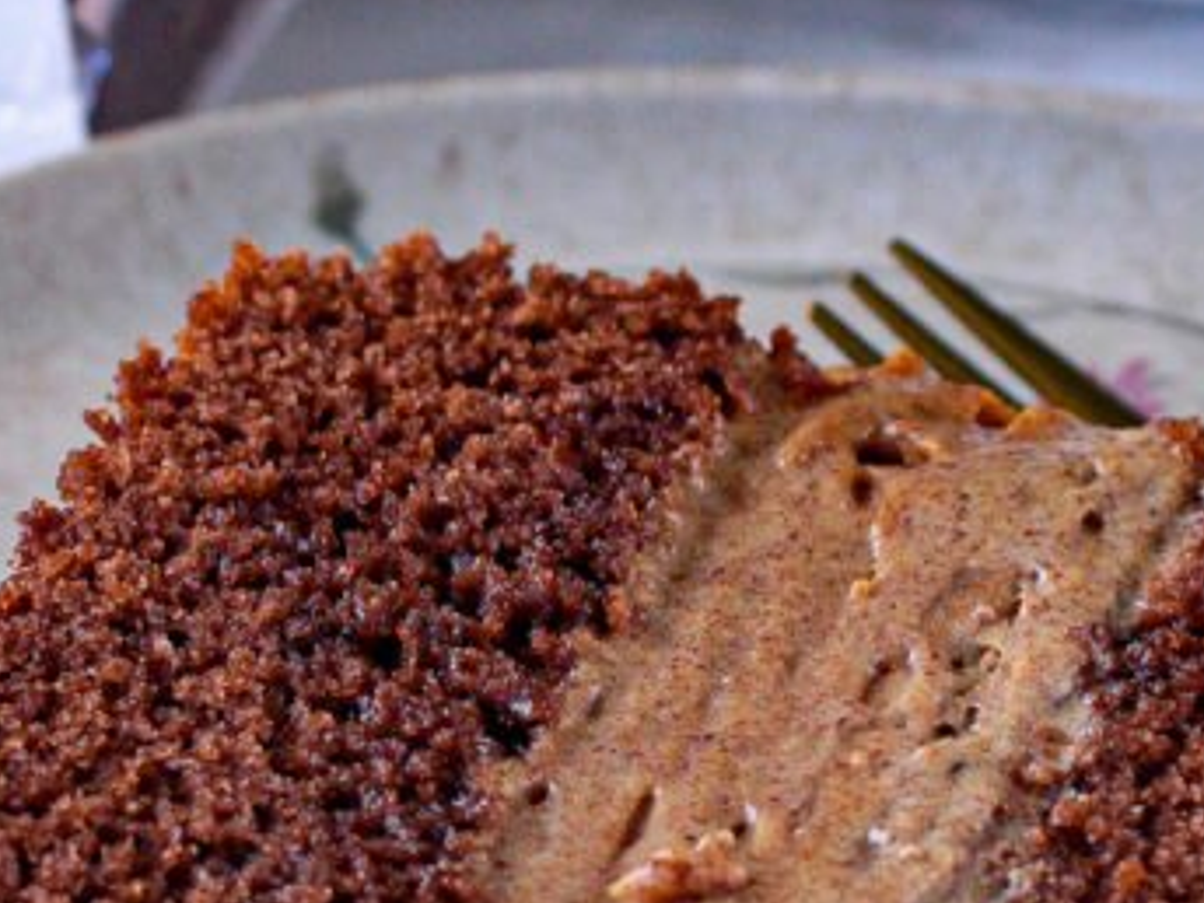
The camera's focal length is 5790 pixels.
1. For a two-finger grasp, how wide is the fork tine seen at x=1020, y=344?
0.3 centimetres
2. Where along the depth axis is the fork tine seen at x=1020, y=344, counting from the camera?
32.2 centimetres
